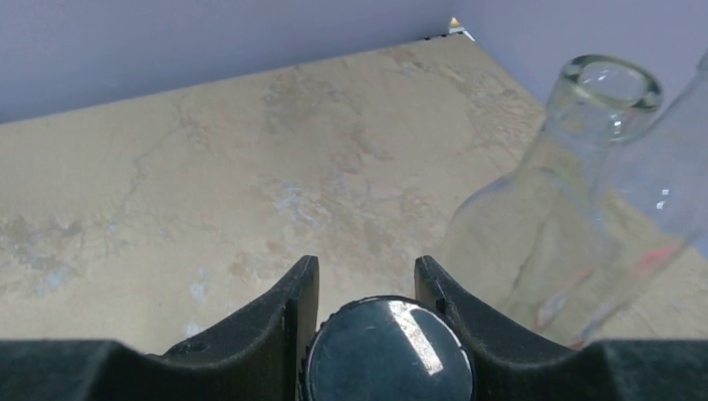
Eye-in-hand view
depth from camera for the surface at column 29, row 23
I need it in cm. 47.8
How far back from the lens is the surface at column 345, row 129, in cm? 50.4
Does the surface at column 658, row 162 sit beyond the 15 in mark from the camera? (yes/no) No.
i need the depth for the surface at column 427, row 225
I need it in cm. 41.6
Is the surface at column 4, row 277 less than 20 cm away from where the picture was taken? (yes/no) No.
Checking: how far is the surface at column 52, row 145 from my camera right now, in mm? 474
